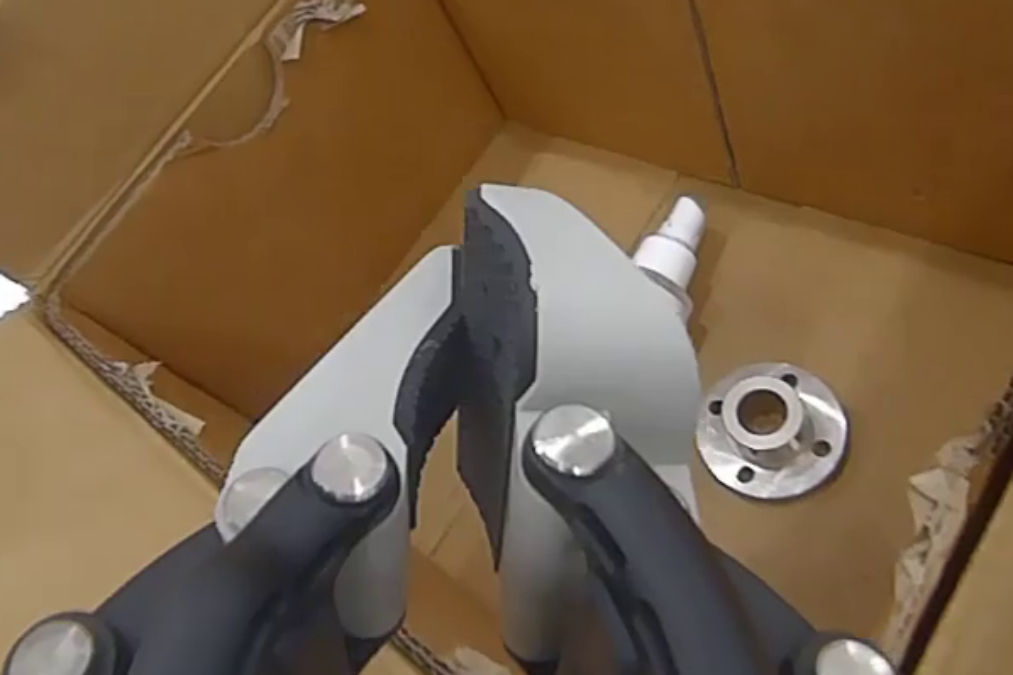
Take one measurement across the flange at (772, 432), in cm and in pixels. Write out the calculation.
Physical size ~ 5.3 cm
Opposite edges: (772, 363), (772, 501)
Apparent size = 501 - 363 = 138 px
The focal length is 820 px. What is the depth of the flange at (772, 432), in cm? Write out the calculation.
Distance from the camera = focal length * physical size / apparent size = 820 * 5.3 / 138 = 31.5 cm
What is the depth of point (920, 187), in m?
0.306
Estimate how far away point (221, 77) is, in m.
0.333
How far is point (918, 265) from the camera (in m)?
0.327
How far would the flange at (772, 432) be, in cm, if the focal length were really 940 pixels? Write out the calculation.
Distance from the camera = focal length * physical size / apparent size = 940 * 5.3 / 138 = 36.1 cm
